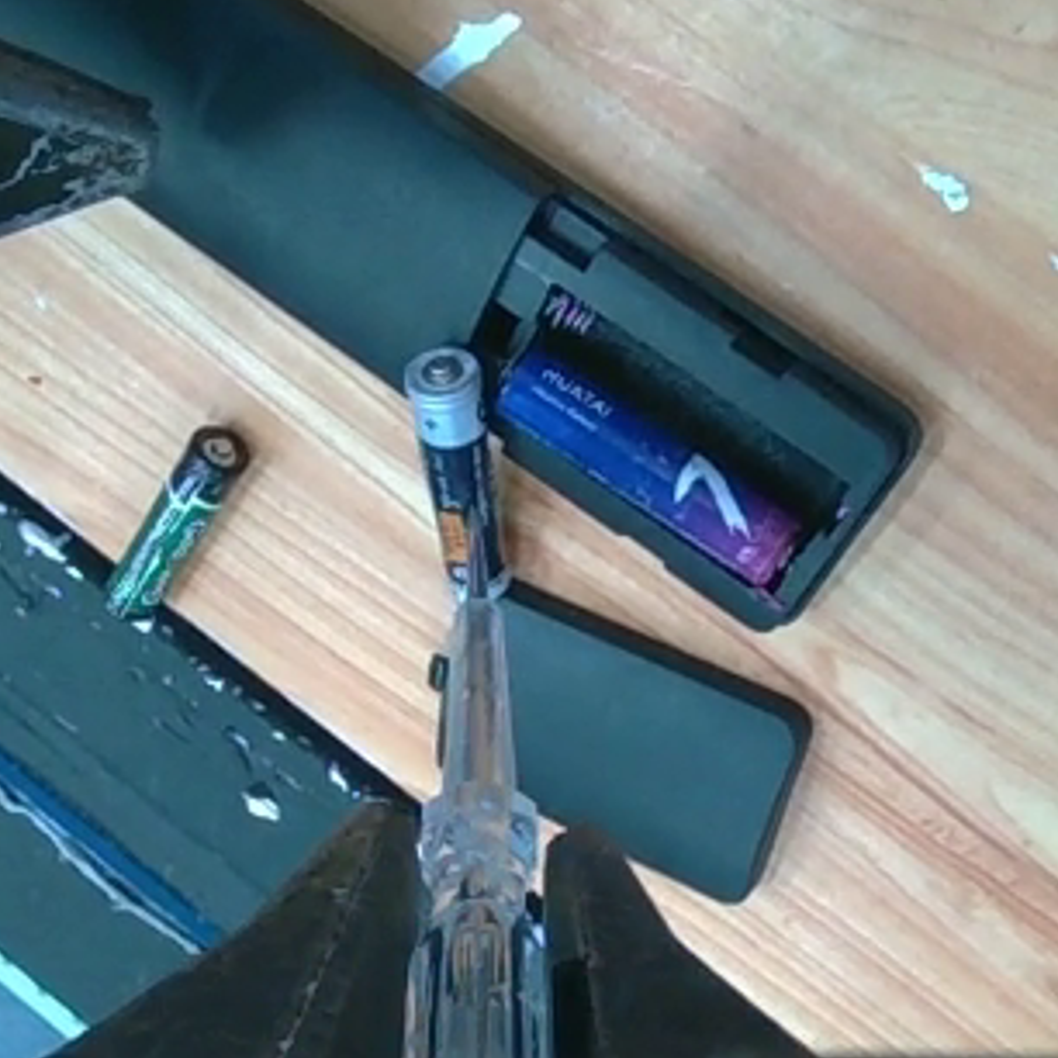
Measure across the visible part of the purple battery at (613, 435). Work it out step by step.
Physical span ≈ 4.4 cm
Opposite edges: (526, 350), (765, 585)
Apparent span = √((765 − 526)² + (585 − 350)²) = 335 px
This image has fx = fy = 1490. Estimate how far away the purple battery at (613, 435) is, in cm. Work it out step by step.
Distance from the camera = focal length × physical span ÷ apparent span = 1490 × 4.4 ÷ 335 = 19.6 cm
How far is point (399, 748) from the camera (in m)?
0.258
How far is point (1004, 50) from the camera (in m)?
0.164
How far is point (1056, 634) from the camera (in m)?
0.193
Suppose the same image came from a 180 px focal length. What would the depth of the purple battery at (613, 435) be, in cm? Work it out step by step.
Distance from the camera = focal length × physical span ÷ apparent span = 180 × 4.4 ÷ 335 = 2.4 cm
